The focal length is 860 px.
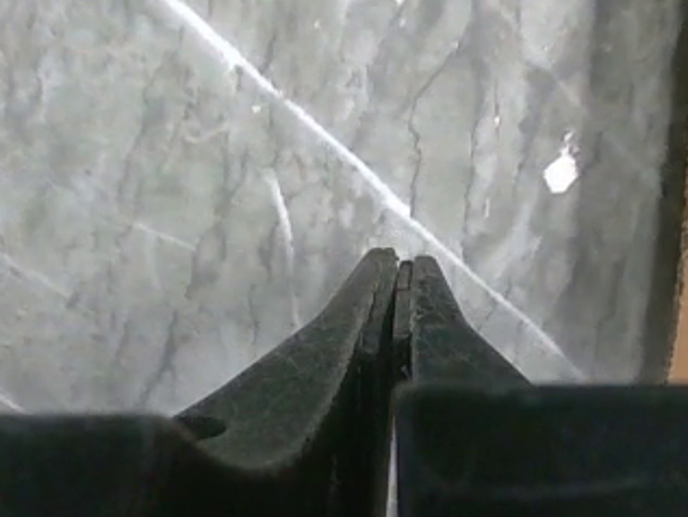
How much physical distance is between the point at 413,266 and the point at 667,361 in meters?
0.08

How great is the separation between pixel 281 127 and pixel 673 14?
3.27 inches

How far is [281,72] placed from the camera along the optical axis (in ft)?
0.52

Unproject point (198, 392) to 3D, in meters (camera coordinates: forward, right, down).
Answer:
(0.172, -0.028, 0.025)

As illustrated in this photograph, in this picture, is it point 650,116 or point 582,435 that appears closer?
point 582,435

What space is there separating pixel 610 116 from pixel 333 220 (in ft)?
0.20

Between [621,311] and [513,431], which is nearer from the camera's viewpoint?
[513,431]

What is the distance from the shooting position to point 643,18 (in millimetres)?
164

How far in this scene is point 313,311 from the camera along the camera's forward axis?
17.1 cm

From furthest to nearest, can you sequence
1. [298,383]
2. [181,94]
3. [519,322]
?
[519,322] → [181,94] → [298,383]

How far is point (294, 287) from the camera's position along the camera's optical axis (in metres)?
0.17

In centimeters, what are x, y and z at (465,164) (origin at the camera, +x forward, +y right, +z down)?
(16.7, 2.4, -1.9)

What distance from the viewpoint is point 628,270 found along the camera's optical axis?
178 millimetres

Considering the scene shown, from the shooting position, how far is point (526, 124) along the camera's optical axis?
0.17 metres

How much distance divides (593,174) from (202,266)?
80mm

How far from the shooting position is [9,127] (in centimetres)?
15.5

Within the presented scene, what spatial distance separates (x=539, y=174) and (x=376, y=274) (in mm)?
55

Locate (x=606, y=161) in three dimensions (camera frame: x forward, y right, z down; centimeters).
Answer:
(17.1, 5.4, -2.0)

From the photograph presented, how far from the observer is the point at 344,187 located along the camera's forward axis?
16.5 cm

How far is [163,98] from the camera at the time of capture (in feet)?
0.51

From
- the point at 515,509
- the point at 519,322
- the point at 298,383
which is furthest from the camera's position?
the point at 519,322

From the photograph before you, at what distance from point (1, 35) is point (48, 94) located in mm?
13
